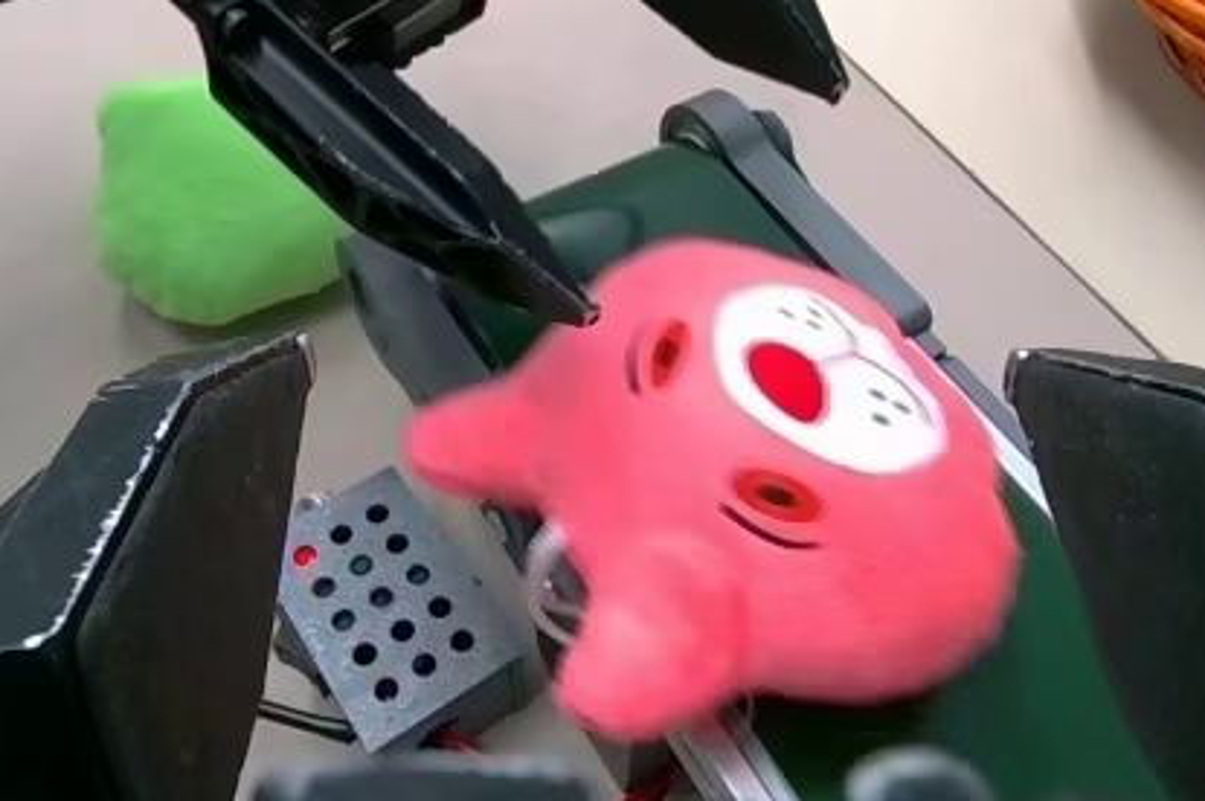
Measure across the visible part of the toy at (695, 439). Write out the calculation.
True size ~ 9.1 cm
Endpoints: (598, 285), (859, 700)
Size in the image = sqrt((859 - 598)**2 + (700 - 285)**2) = 490 px
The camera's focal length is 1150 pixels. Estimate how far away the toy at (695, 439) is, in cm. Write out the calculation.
Distance = focal length * true size / size in the image = 1150 * 9.1 / 490 = 21.4 cm
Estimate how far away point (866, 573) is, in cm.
19.3
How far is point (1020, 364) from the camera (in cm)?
10.3
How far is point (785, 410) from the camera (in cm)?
20.3
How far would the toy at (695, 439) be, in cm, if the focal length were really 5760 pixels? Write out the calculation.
Distance = focal length * true size / size in the image = 5760 * 9.1 / 490 = 107.0 cm
